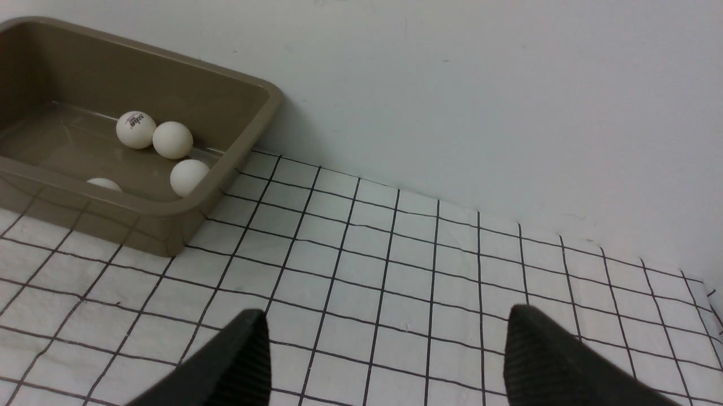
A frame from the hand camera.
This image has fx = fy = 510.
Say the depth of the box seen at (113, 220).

From the viewpoint of this photo, the box seen at (113, 220) is 42.4 cm away.

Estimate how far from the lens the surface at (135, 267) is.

Along the camera's viewing axis, the surface at (135, 267) is 44.8 cm out.

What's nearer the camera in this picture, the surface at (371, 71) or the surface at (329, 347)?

Comparing the surface at (371, 71) and the surface at (329, 347), the smaller distance from the camera belongs to the surface at (329, 347).

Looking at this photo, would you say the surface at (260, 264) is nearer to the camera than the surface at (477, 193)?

yep

